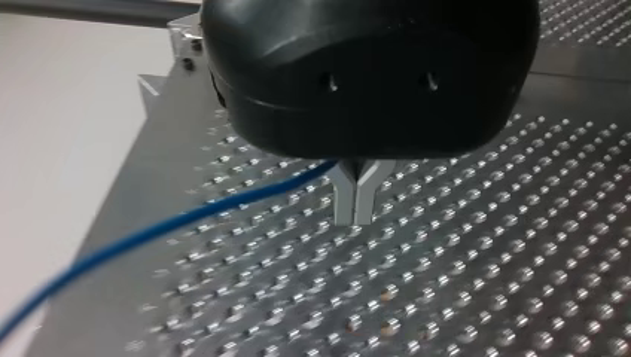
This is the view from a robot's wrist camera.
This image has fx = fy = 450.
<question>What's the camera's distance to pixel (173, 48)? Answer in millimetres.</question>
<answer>427 mm.</answer>
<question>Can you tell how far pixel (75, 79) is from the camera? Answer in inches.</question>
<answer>14.8 in.</answer>
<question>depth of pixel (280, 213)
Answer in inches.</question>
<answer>11.0 in.</answer>
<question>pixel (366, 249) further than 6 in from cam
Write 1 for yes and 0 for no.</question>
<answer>1</answer>
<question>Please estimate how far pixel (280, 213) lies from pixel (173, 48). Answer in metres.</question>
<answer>0.239 m.</answer>
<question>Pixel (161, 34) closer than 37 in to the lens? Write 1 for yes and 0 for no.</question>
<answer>1</answer>
